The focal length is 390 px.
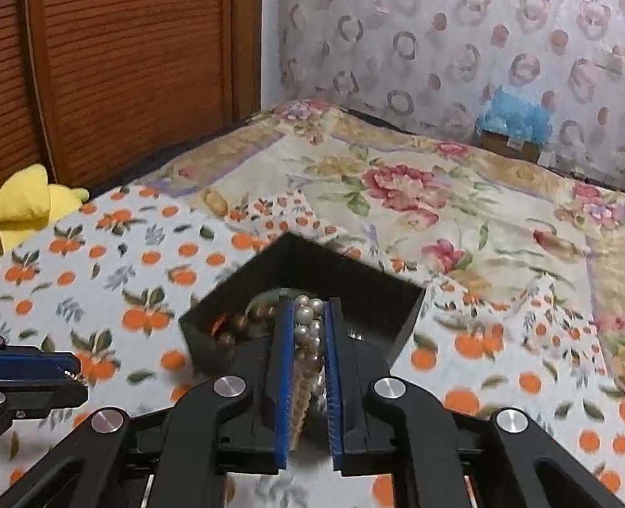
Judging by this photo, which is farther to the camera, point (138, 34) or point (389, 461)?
point (138, 34)

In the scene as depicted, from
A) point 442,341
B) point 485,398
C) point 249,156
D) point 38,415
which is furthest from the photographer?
point 249,156

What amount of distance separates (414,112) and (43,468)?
217.5 centimetres

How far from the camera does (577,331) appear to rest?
0.657m

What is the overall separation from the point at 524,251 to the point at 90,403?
0.931m

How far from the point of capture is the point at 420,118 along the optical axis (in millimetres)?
1990

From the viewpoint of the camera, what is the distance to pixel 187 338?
260 millimetres

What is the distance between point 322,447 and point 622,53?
2049 millimetres

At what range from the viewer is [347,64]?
200.4cm

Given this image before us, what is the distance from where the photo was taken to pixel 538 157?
1615 mm

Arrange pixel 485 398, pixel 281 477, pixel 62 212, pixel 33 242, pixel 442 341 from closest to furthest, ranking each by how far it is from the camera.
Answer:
pixel 281 477
pixel 485 398
pixel 442 341
pixel 33 242
pixel 62 212

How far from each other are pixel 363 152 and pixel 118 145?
77.4 centimetres

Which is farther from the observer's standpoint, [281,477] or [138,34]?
[138,34]

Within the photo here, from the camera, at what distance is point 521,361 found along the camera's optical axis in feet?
0.962

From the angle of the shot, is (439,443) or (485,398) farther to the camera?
(485,398)

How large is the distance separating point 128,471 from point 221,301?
0.226 m

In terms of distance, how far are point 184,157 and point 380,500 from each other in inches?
39.07

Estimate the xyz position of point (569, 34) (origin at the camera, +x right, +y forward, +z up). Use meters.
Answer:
(1.240, 1.361, 1.005)

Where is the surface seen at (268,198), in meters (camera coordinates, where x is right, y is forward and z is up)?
(-0.109, 0.964, 0.136)

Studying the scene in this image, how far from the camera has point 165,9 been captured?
922 millimetres

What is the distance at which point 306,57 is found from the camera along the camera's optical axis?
209.0 cm

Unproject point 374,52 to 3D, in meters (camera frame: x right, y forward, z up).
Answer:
(0.338, 1.898, 1.073)

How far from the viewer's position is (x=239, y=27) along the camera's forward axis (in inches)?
47.72
